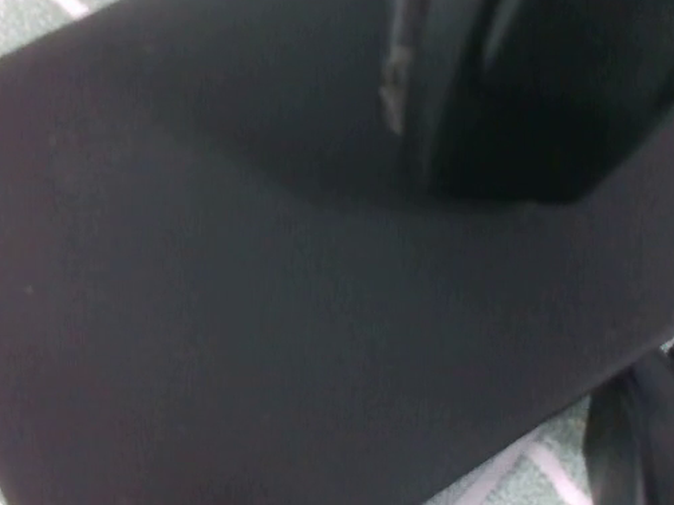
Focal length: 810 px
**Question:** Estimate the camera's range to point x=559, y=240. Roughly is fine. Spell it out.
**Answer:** ten centimetres

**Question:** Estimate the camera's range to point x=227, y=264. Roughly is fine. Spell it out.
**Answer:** ten centimetres

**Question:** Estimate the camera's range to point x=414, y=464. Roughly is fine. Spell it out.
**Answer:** ten centimetres

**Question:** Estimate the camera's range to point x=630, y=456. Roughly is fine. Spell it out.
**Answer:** nine centimetres

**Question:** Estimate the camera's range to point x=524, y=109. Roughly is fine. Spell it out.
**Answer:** eight centimetres

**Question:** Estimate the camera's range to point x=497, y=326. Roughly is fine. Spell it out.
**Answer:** ten centimetres

